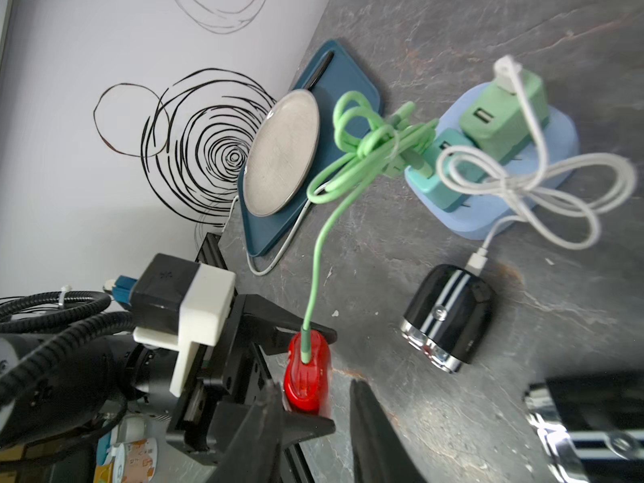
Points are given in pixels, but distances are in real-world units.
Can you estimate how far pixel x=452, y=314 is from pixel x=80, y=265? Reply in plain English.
Pixel x=80, y=265 and pixel x=452, y=314 sit about 68.9 centimeters from each other.
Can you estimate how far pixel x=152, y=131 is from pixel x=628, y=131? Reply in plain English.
Pixel x=628, y=131 and pixel x=152, y=131 sit about 62.4 centimeters from each other.
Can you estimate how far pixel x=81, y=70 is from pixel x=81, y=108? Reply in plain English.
Pixel x=81, y=108 and pixel x=81, y=70 sit about 5.4 centimeters from each other.
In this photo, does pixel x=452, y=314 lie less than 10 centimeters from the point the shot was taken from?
nope
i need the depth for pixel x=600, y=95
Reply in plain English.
Seen from the camera, pixel x=600, y=95 lies at a depth of 19.0 centimeters.
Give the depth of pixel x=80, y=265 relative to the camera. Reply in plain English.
Pixel x=80, y=265 has a depth from the camera of 54.6 centimeters.
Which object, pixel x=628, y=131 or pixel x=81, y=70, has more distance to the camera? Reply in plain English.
Between pixel x=628, y=131 and pixel x=81, y=70, the more distant from the lens is pixel x=81, y=70.
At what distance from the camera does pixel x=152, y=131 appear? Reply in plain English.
The image puts pixel x=152, y=131 at a depth of 50.2 centimeters.
